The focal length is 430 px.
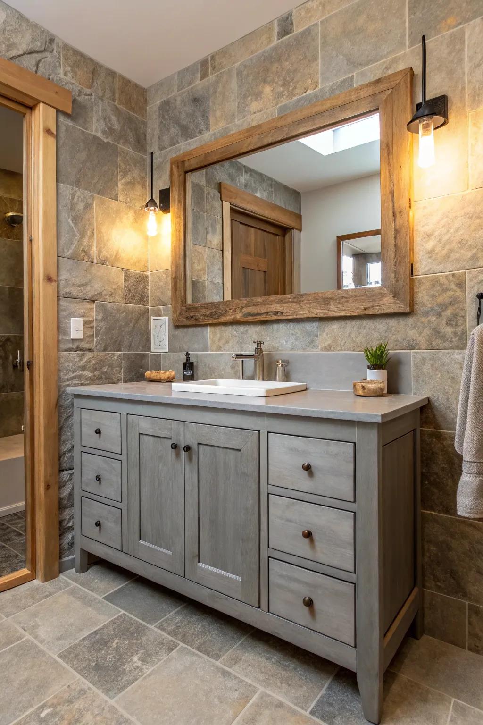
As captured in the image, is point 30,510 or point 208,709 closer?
point 208,709

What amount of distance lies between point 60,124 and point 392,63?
150 cm

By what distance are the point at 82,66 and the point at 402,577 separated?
8.72ft

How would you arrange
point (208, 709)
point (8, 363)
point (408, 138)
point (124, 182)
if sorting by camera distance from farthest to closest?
point (124, 182), point (8, 363), point (408, 138), point (208, 709)

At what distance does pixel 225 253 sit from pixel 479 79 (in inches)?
47.2

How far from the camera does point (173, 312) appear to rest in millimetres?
2375

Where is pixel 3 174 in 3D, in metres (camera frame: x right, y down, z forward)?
(-1.04, -0.82, 1.88)

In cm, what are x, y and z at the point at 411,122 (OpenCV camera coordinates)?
(59, -83, 149)

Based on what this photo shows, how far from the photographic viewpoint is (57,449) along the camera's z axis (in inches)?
80.7

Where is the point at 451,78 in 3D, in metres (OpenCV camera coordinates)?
(0.74, -1.00, 1.52)

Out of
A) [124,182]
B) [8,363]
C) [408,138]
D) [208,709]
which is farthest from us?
[124,182]

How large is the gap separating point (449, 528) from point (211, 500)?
2.82ft

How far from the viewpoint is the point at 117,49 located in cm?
216

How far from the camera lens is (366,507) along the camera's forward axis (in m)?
1.19

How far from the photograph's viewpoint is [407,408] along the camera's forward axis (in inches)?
53.0

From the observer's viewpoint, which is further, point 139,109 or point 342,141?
point 139,109

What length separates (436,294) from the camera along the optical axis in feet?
5.16

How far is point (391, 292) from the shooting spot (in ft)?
5.39

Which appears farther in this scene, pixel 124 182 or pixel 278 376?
pixel 124 182

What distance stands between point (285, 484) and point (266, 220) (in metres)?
1.21

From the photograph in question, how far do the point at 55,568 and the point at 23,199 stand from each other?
1.70 meters

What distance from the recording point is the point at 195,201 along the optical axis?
229cm

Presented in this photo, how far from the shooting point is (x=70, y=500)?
2109 mm
